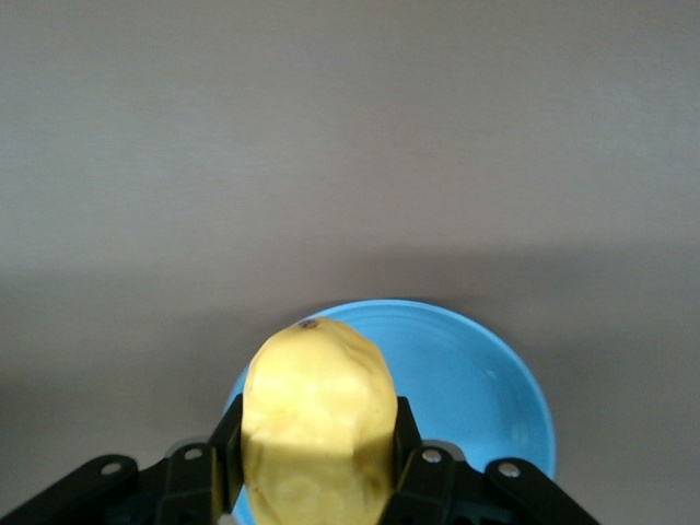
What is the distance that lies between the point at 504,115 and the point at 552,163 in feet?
0.131

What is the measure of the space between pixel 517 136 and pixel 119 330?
0.271 m

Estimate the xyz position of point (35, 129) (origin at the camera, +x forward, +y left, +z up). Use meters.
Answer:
(0.254, 0.192, 0.082)

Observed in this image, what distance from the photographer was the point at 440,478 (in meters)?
0.105

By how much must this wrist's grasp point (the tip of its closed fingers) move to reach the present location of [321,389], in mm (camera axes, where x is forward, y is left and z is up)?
(-35, -1, 21)

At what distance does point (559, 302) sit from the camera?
0.255m

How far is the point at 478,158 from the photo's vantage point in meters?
0.248

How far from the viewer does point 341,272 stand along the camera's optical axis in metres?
0.257

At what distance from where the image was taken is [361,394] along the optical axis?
0.424ft

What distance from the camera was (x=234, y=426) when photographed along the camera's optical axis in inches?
5.36

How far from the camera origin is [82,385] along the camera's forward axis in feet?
0.890

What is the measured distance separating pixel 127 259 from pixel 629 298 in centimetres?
30.8

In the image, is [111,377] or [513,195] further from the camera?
[111,377]

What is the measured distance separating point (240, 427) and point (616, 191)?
9.49 inches

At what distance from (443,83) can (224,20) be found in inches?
5.20

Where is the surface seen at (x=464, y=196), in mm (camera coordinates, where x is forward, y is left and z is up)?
(250, -66, 40)

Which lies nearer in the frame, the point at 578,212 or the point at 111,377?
the point at 578,212

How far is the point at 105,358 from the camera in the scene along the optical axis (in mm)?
269

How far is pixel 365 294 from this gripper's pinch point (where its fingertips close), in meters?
0.105

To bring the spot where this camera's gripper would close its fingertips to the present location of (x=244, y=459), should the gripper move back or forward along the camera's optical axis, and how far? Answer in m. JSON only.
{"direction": "back", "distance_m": 0.032}

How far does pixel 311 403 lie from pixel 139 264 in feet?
0.603

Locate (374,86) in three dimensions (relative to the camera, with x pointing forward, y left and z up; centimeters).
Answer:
(24.5, -1.3, 10.3)

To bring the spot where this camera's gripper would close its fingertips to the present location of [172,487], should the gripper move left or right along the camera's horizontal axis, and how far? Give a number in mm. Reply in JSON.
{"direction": "left", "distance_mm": 33}

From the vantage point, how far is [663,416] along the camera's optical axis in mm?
259
